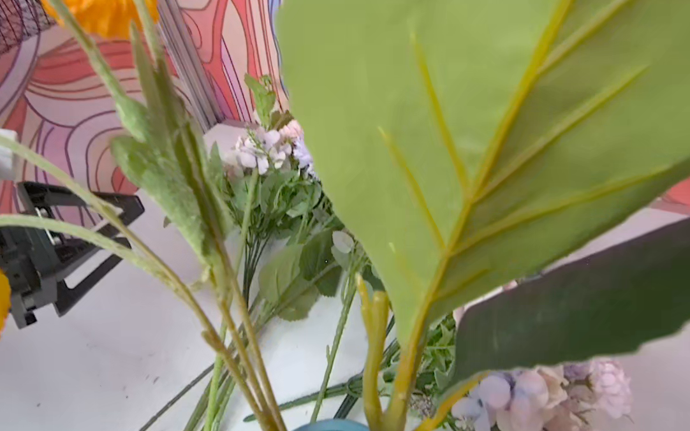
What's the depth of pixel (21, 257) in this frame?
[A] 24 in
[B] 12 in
[B] 12 in

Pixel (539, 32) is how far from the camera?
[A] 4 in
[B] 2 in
[B] 2 in

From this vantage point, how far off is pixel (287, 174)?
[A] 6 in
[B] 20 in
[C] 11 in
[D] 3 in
[B] 20 in

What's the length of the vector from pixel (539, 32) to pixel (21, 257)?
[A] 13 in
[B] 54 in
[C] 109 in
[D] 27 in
[A] 13 in

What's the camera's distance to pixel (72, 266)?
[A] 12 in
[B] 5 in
[A] 12 in

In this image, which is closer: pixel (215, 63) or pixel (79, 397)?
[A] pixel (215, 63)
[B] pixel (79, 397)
[B] pixel (79, 397)

